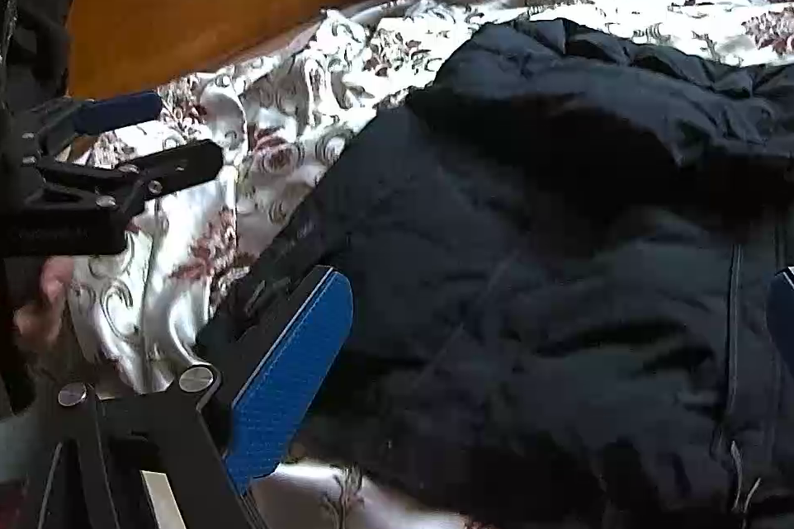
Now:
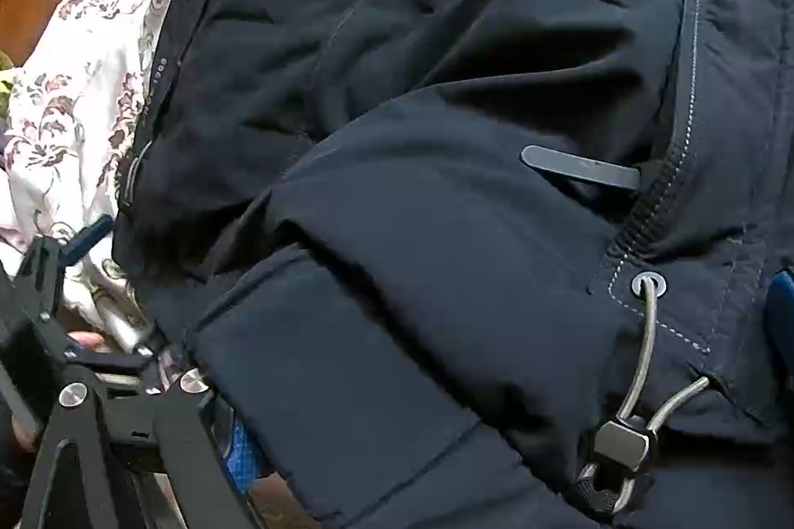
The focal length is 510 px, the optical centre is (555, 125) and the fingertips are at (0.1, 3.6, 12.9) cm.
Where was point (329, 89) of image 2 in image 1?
[492, 307]
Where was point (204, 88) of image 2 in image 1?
[386, 272]
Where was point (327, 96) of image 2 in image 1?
[489, 311]
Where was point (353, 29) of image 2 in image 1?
[510, 275]
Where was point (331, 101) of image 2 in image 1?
[491, 314]
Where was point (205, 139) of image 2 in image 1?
[394, 310]
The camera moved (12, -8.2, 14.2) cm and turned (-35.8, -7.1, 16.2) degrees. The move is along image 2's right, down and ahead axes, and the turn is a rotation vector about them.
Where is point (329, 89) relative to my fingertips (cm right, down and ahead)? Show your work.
In image 1: (492, 307)
Lens distortion: significant, but it mostly cancels in the depth
Without the rotation = (492, 307) rotated by (35.8, 7.1, -16.2) degrees = (564, -18)
Parallax in x = 564 - 329 = 235 px
Pixels from centre = 564 - 555 = 9 px
Depth = (focal length × move right - pixels from centre × move ahead) / parallax = (510 × 12 - 9 × 14.2) / 235 = (6120 - 127.8) / 235 = 5992.2 / 235 = 25.5 cm
Right of the camera ≈ -12.1 cm
Down from the camera ≈ -1.9 cm
From the fingertips = (right, down, depth) - fingertips = (-12.1, -1.9, 25.5) - (0.1, 3.6, 12.9) = (-12.2, -5.5, 12.6) cm
Is that point where the fingertips would close? no
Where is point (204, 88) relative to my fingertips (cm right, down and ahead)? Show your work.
In image 1: (386, 272)
Lens distortion: too large to triangulate
Estimated depth ≈ 25.7 cm
Right of the camera ≈ -21.5 cm
Down from the camera ≈ -2.3 cm
From the fingertips = (right, down, depth) - fingertips = (-21.5, -2.3, 25.7) - (0.1, 3.6, 12.9) = (-21.6, -5.9, 12.8) cm
Is that point where the fingertips would close? no
